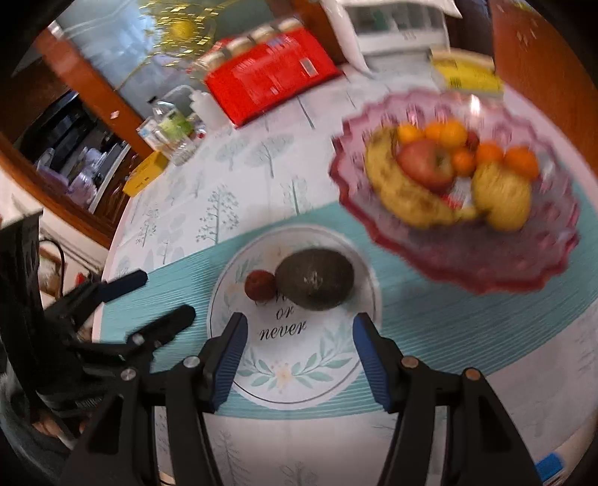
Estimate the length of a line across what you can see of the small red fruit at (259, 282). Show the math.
Actual span ~ 3.5 cm
Opposite edges: (259, 269), (261, 302)
Span in pixels = sqrt((261 - 259)**2 + (302 - 269)**2) = 33 px
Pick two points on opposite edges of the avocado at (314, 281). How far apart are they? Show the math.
Actual span ~ 5.3 cm
Opposite edges: (314, 247), (314, 310)
Span in pixels = 310 - 247 = 63 px
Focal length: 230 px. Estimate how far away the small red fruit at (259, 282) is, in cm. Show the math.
Distance from the camera = focal length * actual span / span in pixels = 230 * 3.5 / 33 = 24.4 cm
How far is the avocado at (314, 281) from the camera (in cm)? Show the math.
Distance from the camera = focal length * actual span / span in pixels = 230 * 5.3 / 63 = 19.3 cm
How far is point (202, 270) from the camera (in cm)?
30.3
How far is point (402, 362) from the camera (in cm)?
7.6
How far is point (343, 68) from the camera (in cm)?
45.4
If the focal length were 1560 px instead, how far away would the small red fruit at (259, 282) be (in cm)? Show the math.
Distance from the camera = focal length * actual span / span in pixels = 1560 * 3.5 / 33 = 165.5 cm
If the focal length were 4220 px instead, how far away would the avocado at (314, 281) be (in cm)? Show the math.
Distance from the camera = focal length * actual span / span in pixels = 4220 * 5.3 / 63 = 355.0 cm
